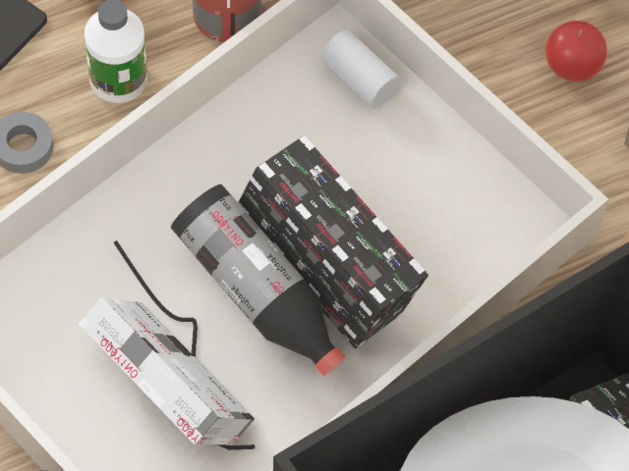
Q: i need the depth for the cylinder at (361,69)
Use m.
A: Approximately 2.53 m.
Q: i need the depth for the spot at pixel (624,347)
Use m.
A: Approximately 2.36 m.
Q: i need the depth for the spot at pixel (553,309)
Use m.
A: Approximately 2.24 m.
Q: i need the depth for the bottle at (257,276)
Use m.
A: Approximately 2.33 m.
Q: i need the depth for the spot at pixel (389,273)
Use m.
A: Approximately 2.33 m.
